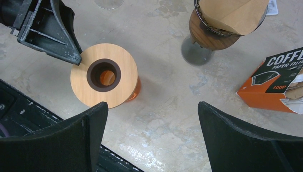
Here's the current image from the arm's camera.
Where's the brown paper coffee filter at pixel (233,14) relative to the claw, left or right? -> right
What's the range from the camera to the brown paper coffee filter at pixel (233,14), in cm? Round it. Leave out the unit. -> 21
